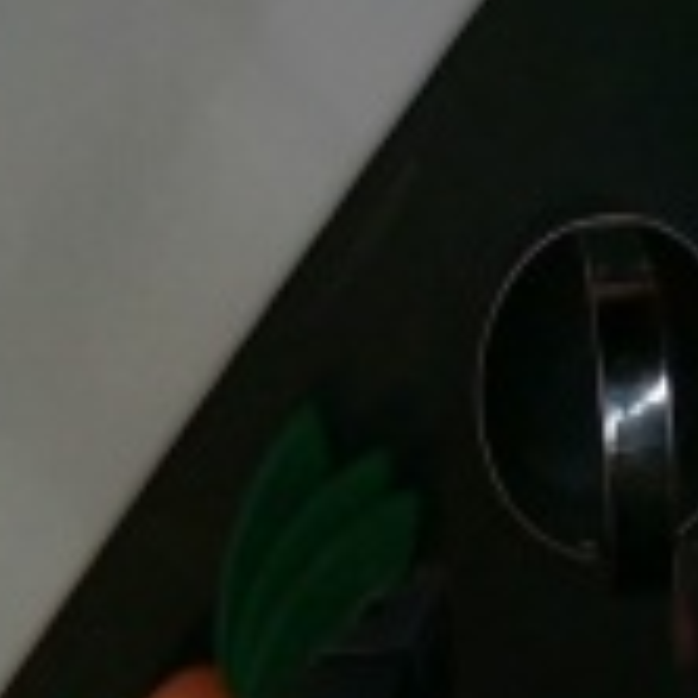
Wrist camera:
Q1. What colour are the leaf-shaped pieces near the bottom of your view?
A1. Dark green

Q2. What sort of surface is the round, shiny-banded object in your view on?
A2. A dark, plain surface

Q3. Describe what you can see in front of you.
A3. The view is dim and blurry, with a pale, plain area filling the upper left and a dark area covering the rest. Near the bottom are leaf-shaped pieces above a rounded object that is only partly in view, next to a dark item. On the right is a dark, round object with a thin bright rim and a shiny band running down it.

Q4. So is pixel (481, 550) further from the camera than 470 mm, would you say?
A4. No.

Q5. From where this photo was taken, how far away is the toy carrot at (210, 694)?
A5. 237 mm.

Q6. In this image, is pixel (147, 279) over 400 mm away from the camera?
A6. No.

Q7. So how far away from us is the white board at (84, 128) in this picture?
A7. 232 mm.

